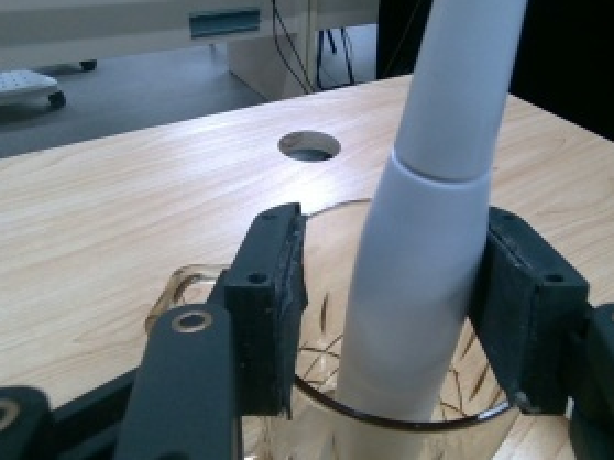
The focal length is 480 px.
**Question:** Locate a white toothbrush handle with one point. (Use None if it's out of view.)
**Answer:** <423, 238>

